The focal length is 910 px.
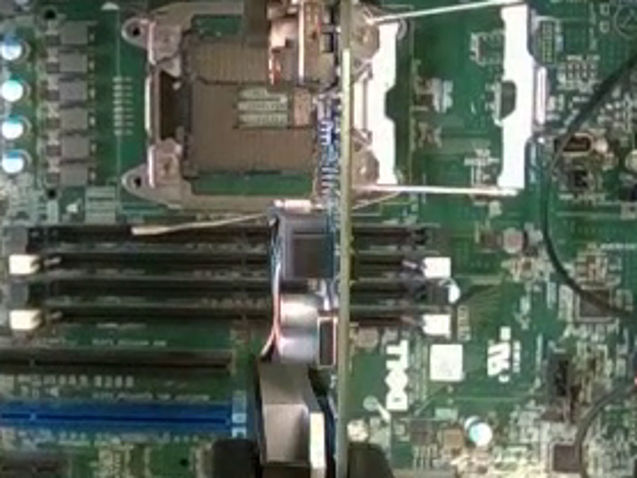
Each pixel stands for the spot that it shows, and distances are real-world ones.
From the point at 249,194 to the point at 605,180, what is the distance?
127 millimetres

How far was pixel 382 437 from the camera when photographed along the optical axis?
0.34 m

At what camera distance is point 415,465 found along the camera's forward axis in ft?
1.12

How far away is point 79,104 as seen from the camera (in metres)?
0.33

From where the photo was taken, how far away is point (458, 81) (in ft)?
1.09

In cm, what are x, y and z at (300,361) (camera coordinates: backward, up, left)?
(-15.8, -2.1, 0.3)

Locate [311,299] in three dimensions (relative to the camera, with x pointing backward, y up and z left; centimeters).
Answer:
(-15.7, -1.0, 0.1)

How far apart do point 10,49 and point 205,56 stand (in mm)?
71

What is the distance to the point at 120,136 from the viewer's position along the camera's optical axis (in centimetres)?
33.0

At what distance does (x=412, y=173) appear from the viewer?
1.091ft

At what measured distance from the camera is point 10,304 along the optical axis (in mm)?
334

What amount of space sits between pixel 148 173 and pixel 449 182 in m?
0.11

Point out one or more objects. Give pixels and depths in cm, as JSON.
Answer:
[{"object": "socket", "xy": [215, 113], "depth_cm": 32.9}, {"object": "motherboard", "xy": [507, 352], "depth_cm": 34.0}, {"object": "gpu", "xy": [307, 318], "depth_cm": 15.5}]

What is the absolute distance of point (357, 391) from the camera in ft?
1.11
